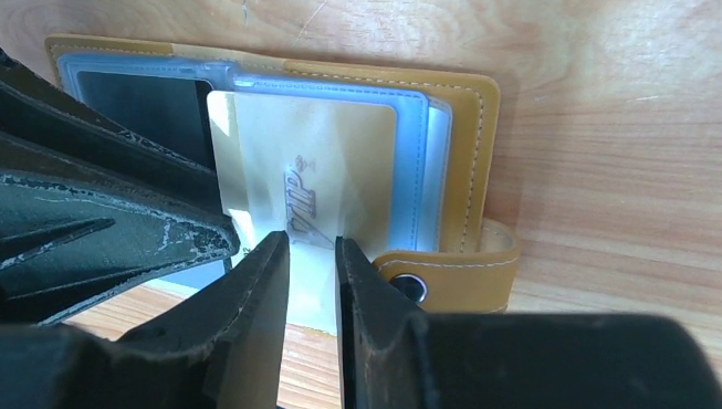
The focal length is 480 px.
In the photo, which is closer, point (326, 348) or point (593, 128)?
point (593, 128)

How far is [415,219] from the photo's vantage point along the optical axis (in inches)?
5.42

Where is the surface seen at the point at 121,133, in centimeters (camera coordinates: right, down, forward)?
(-7.1, -2.1, 13.5)

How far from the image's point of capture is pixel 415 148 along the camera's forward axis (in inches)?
5.05

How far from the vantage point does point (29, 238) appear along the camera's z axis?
0.121 metres

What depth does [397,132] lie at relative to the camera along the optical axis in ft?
0.417

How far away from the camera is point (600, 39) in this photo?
0.352ft

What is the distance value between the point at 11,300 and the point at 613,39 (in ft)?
0.565

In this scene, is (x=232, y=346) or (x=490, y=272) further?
(x=490, y=272)

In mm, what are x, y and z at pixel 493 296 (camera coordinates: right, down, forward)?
(35, 24, 128)

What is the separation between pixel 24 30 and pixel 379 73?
0.473ft

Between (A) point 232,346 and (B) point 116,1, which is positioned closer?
(A) point 232,346

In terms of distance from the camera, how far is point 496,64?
118mm

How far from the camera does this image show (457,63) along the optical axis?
0.395 ft

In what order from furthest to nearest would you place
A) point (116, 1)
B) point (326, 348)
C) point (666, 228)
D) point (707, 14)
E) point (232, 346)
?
point (326, 348), point (116, 1), point (666, 228), point (707, 14), point (232, 346)

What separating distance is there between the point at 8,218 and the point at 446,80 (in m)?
0.119

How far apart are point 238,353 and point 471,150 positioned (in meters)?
0.080

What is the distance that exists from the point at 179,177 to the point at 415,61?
0.079 meters

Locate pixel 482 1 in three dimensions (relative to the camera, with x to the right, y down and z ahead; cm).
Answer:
(2.9, -4.8, 11.2)

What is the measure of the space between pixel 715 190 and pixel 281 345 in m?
0.118

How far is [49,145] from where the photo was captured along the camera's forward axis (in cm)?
12.6

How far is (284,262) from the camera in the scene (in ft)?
0.465

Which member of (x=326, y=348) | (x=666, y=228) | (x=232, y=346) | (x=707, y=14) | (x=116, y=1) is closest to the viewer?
(x=232, y=346)
